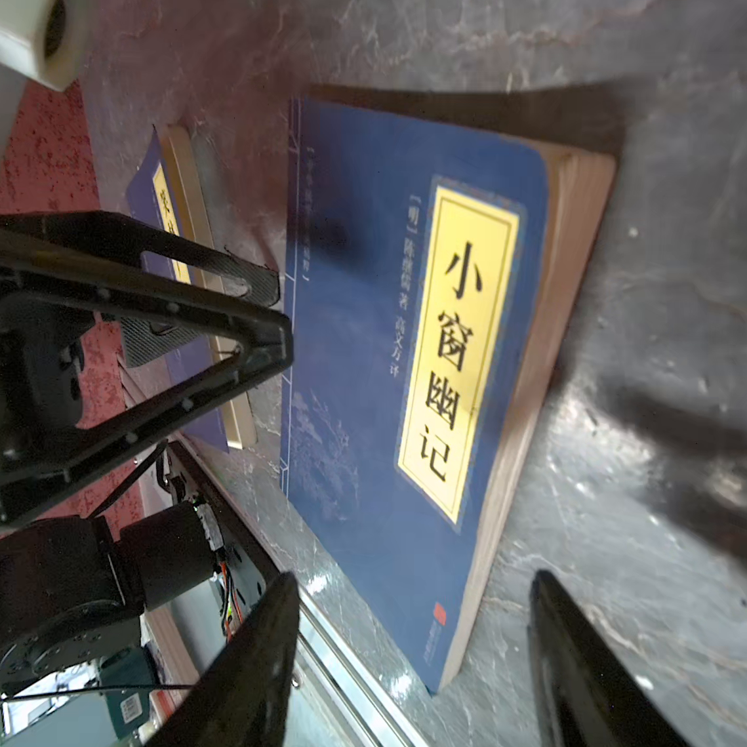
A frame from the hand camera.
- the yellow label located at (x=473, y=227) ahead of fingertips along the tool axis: 50 millimetres.
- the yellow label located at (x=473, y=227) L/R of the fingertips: Right.
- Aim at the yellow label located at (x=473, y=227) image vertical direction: Up.
